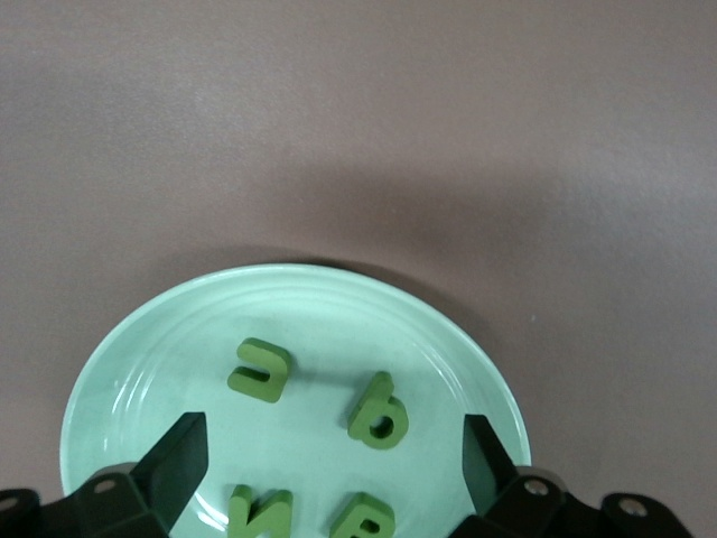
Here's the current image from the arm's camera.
Query: Tell me whether the chunky olive-green letter located at (272, 518) or the green letter located at (260, 386) is closer to the end effector's fingertips.
[a] the green letter
[b] the chunky olive-green letter
Result: a
